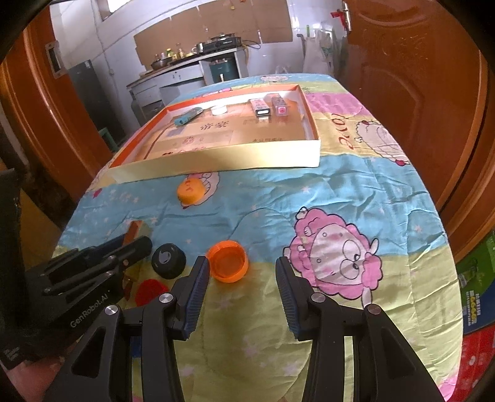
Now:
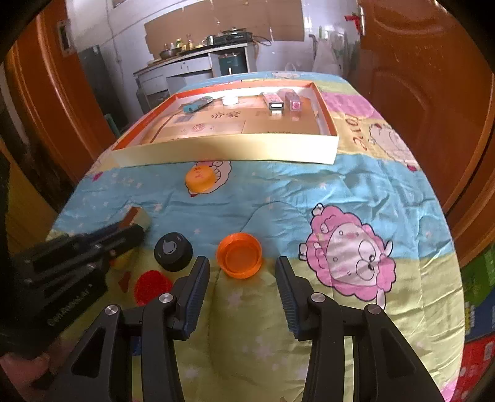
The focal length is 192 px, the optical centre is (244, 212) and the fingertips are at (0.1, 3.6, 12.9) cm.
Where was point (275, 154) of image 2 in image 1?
[260, 162]
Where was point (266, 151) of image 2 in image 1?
[251, 160]
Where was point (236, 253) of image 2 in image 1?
[224, 259]
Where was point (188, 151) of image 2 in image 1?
[179, 165]
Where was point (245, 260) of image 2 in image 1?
[233, 266]
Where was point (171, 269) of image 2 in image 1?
[167, 277]
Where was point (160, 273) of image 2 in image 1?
[157, 281]
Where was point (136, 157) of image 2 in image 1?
[132, 173]
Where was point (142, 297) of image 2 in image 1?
[141, 302]
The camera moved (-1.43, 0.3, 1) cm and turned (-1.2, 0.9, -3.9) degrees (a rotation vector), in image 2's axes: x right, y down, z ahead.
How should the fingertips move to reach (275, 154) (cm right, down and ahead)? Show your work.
Same point in image 1: (260, 162)
Lens distortion: too large to triangulate
Estimated depth ≈ 18.8 cm
Right of the camera ≈ 3.2 cm
Down from the camera ≈ -5.9 cm
From the fingertips = (right, down, depth) - fingertips = (3.2, -5.9, 18.8) - (0.1, 3.6, 12.9) = (3.1, -9.5, 5.9) cm
Between the fingers? no
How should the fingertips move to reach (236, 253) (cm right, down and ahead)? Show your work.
Same point in image 1: (224, 259)
Lens distortion: small
With the camera's turn undone = (224, 259) rotated by (1.2, -0.9, 3.9) degrees = (218, 253)
Shift in x = 218 - 236 = -18 px
Pixels from centre = 218 - 244 = -26 px
Depth = (focal length × move right - pixels from centre × move ahead) / shift = (192 × (-1.43) - (-26) × 1) / (-18) = (-274.56 - (-26)) / (-18) = -248.56 / (-18) = 13.8 cm
Right of the camera ≈ -0.6 cm
Down from the camera ≈ 3.1 cm
From the fingertips = (right, down, depth) - fingertips = (-0.6, 3.1, 13.8) - (0.1, 3.6, 12.9) = (-0.7, -0.5, 0.9) cm
Between the fingers? maybe
